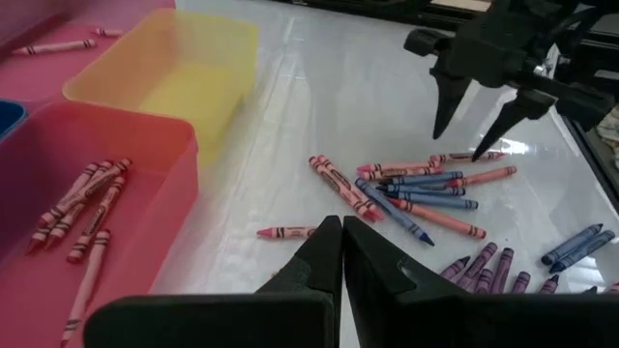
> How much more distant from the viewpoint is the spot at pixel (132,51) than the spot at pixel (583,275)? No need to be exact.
approx. 5 centimeters
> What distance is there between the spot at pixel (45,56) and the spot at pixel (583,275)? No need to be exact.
approx. 64 centimeters
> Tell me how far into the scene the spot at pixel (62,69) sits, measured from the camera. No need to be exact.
approx. 38 centimeters
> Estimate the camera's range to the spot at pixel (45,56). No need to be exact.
approx. 39 centimeters
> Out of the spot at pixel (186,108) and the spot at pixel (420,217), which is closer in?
the spot at pixel (420,217)
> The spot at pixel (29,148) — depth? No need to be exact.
approx. 24 centimeters
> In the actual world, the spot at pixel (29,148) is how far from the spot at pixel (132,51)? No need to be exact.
approx. 15 centimeters
